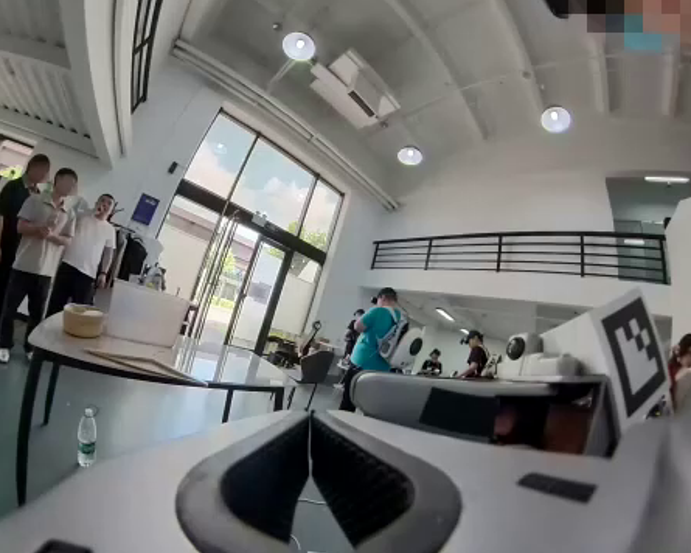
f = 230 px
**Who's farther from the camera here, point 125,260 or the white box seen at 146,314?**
point 125,260

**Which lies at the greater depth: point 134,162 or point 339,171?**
point 339,171

